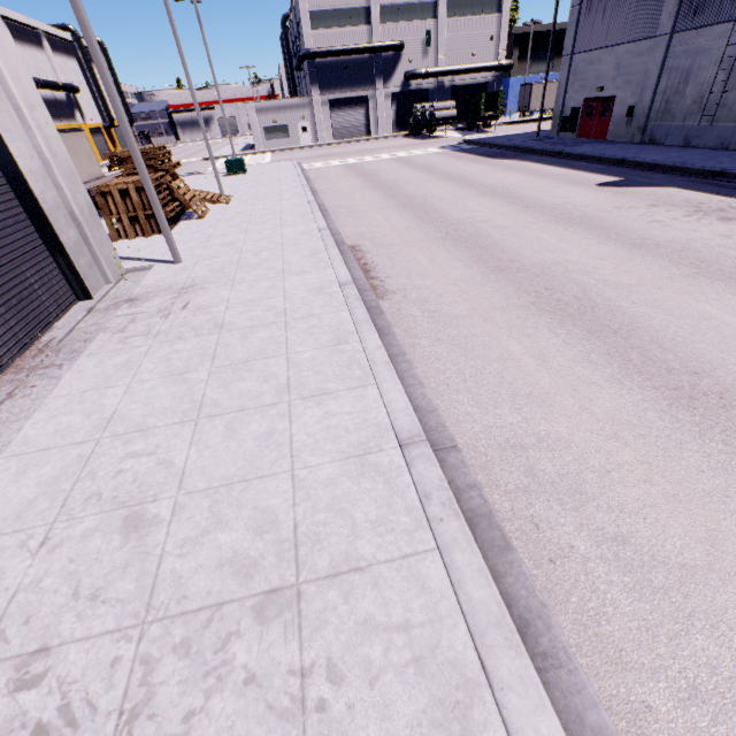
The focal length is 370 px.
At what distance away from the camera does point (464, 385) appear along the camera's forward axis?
18.0ft

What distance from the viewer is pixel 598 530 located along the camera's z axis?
3.53m

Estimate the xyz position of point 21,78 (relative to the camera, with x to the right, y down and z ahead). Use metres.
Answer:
(-7.47, -6.24, 7.93)

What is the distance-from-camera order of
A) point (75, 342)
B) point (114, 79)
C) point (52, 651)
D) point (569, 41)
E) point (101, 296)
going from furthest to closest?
point (114, 79), point (569, 41), point (101, 296), point (75, 342), point (52, 651)

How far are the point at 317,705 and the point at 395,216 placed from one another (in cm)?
1415

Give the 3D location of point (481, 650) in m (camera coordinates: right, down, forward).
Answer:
(0.81, 2.01, 2.62)

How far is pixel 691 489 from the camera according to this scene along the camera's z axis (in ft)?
12.4

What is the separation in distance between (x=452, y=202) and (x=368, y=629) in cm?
1541

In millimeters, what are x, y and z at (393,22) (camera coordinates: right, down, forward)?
(3001, -40086, 42688)

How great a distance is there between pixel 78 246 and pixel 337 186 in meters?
14.6

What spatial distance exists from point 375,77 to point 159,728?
187 ft

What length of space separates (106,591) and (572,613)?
13.0 ft

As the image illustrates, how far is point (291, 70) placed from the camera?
60094 millimetres

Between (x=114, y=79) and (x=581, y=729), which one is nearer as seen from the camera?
(x=581, y=729)

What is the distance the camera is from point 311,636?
2803 millimetres

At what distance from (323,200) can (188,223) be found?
6.29 metres

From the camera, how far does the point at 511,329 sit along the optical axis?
665 centimetres

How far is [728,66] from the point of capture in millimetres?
17172

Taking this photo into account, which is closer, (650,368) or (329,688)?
(329,688)

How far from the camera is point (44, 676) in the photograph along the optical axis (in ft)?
9.02

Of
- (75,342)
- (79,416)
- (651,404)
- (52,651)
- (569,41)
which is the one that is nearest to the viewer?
(52,651)

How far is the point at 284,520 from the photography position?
3.63 meters

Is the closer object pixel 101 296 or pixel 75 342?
pixel 75 342
